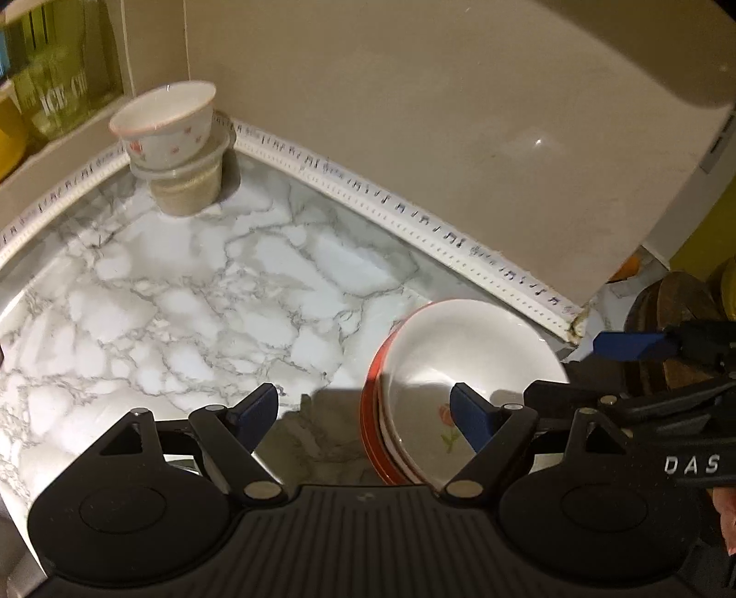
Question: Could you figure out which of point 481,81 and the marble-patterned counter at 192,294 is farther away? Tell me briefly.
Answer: Farther: the marble-patterned counter at 192,294

